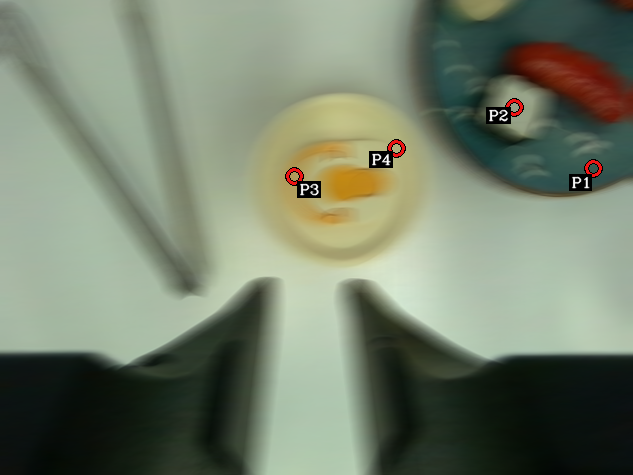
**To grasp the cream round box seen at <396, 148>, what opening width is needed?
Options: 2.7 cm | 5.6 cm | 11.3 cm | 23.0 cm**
11.3 cm

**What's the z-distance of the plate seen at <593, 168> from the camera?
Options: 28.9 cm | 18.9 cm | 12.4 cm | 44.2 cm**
28.9 cm

